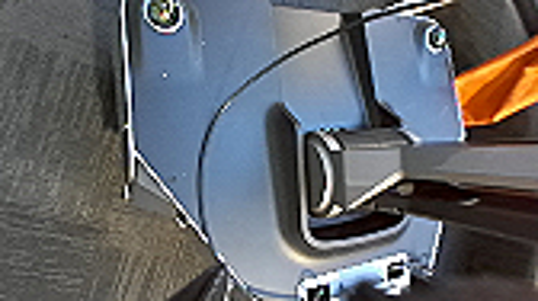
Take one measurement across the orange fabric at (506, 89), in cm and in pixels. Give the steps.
Real size ~ 15.0 cm
Edges: (492, 63), (517, 111)
Apparent size = sqrt((517 - 492)**2 + (111 - 63)**2) = 54 px
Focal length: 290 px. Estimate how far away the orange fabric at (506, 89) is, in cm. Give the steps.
Depth = focal length * real size / apparent size = 290 * 15.0 / 54 = 80.6 cm
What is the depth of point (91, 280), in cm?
65.0
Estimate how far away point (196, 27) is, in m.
0.45
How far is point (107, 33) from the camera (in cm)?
62.5
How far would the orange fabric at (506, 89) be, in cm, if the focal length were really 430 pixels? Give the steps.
Depth = focal length * real size / apparent size = 430 * 15.0 / 54 = 119.4 cm
